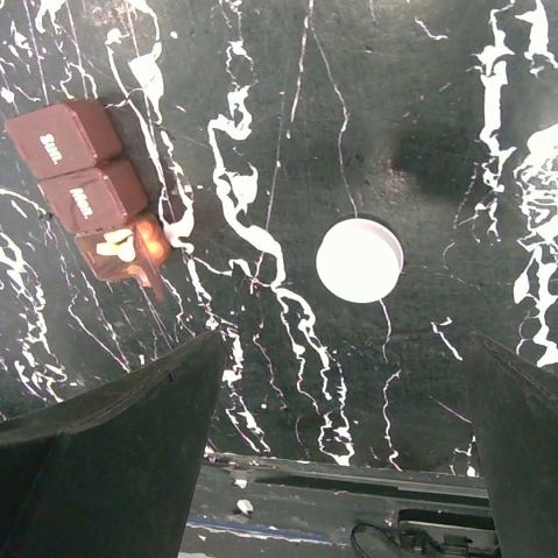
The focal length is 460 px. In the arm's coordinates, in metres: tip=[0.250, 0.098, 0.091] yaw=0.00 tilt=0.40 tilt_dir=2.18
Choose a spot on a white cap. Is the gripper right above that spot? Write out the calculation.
White cap: at (361, 255)
Going straight down, the gripper lands at: (378, 252)
Error right in the picture ≈ -0.007 m
Error up in the picture ≈ -0.003 m
Picture right, in the arm's axes = (cos(yaw), sin(yaw)) = (cos(0.00), sin(0.00)) = (1.000, 0.000)
Picture up, in the arm's axes = (-sin(yaw), cos(yaw)) = (0.000, 1.000)
Move = error right · picture right + error up · picture up = -0.007 · (1.000, 0.000) + (-0.003) · (0.000, 1.000) = (-0.007, -0.003) m
New position = tip + move = (0.250, 0.098) + (-0.007, -0.003) = (0.243, 0.095) m
Length of the move = √((-0.007)² + (-0.003)²) = 0.008 m
Lined up (within 0.02 m)? 0.008 < 0.02, so yes
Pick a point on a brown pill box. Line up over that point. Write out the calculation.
Brown pill box: at (63, 138)
Going straight down, the gripper lands at: (378, 252)
Error right in the picture ≈ -0.139 m
Error up in the picture ≈ 0.046 m
Picture right, in the arm's axes = (cos(yaw), sin(yaw)) = (cos(0.00), sin(0.00)) = (1.000, 0.000)
Picture up, in the arm's axes = (-sin(yaw), cos(yaw)) = (0.000, 1.000)
Move = error right · picture right + error up · picture up = -0.139 · (1.000, 0.000) + 0.046 · (0.000, 1.000) = (-0.139, 0.046) m
New position = tip + move = (0.250, 0.098) + (-0.139, 0.046) = (0.111, 0.144) m
Length of the move = √((-0.139)² + 0.046²) = 0.146 m
Lined up before moving (within 0.02 m)? 0.146 ≥ 0.02, so no
